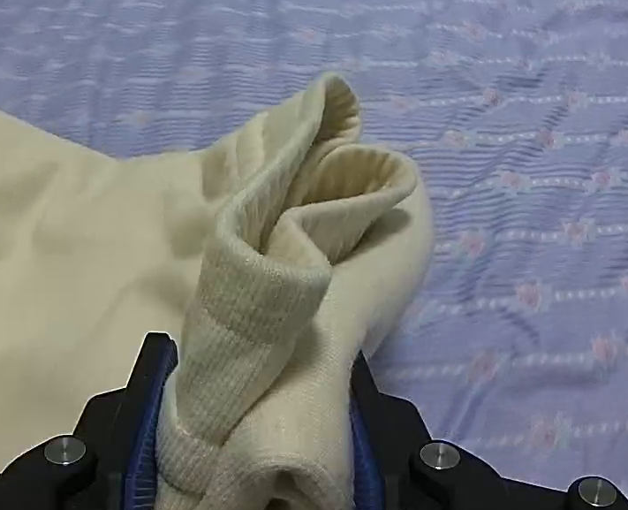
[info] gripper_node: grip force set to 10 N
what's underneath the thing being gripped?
a purple striped sheet with little flowers is under it.
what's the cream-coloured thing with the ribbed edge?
it looks like a piece of knit clothing, bunched up in the gripper.
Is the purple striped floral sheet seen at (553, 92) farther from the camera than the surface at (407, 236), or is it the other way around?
The purple striped floral sheet seen at (553, 92).
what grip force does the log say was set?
10 N
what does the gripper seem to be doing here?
picking up or folding a garment
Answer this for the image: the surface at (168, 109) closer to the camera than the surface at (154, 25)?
Yes.
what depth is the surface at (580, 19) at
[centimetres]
52.2 centimetres.
